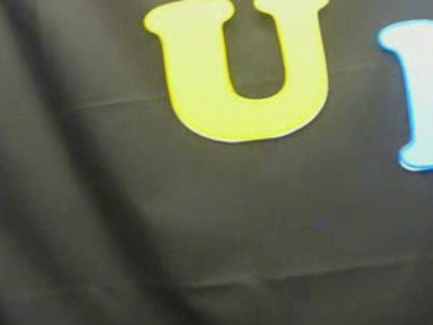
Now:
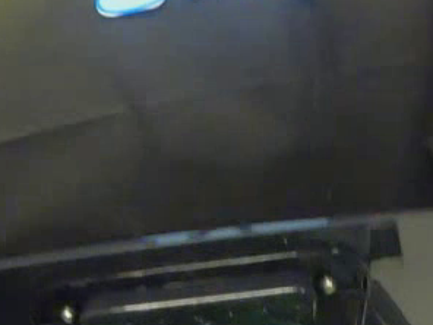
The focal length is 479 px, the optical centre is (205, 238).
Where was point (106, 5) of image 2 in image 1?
[408, 158]
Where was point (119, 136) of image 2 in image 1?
[406, 280]
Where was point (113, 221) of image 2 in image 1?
out of view
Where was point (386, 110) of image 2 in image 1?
out of view
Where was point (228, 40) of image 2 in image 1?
out of view
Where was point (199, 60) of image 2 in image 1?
out of view
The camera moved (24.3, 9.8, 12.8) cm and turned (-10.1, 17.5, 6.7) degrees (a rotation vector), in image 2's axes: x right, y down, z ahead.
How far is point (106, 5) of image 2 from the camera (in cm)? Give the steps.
Match in image 1: (408, 158)
Lens distortion: too large to triangulate
Estimated depth ≈ 67.3 cm
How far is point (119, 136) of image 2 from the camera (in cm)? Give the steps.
Match in image 1: (406, 280)
Lens distortion: too large to triangulate
Estimated depth ≈ 76.0 cm
